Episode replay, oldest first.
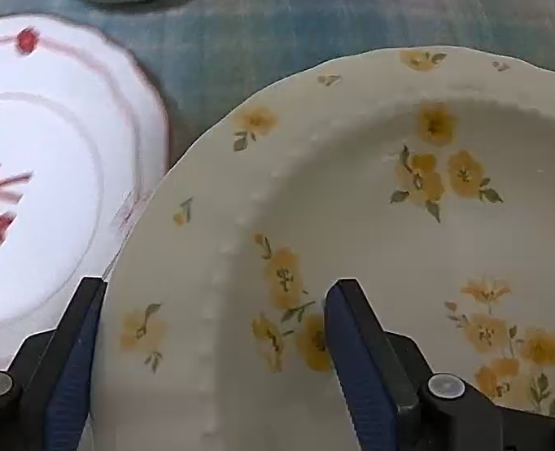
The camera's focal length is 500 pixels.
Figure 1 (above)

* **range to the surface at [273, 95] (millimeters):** 136
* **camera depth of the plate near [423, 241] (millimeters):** 146
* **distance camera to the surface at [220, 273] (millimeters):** 110
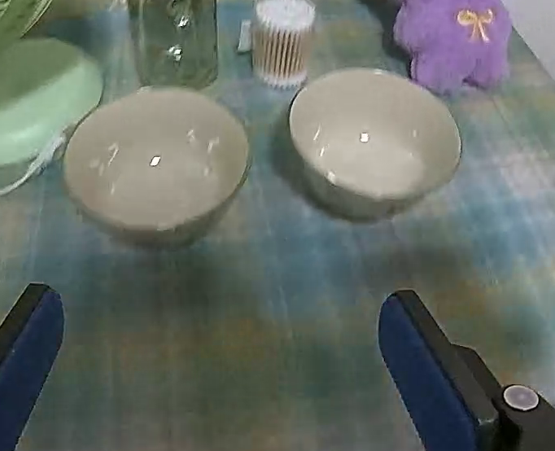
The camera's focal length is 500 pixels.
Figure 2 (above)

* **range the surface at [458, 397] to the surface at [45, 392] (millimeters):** 281
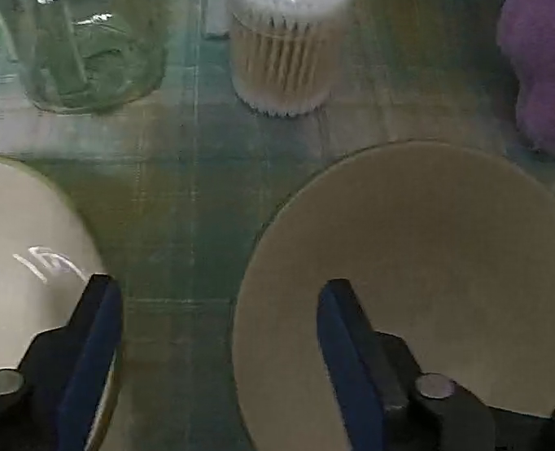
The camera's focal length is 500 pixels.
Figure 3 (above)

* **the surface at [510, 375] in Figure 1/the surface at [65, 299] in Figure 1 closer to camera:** surface at [510, 375] in Figure 1
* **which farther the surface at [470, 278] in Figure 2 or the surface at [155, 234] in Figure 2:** surface at [470, 278] in Figure 2
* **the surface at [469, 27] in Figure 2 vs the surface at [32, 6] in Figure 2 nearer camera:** surface at [32, 6] in Figure 2
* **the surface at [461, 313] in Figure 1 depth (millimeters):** 141
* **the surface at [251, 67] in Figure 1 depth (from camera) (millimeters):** 238
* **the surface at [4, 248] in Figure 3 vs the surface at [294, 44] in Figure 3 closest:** surface at [4, 248] in Figure 3
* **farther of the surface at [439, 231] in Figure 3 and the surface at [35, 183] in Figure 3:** surface at [439, 231] in Figure 3
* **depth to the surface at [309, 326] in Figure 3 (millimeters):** 149
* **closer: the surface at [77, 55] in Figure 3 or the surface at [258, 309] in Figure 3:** surface at [258, 309] in Figure 3
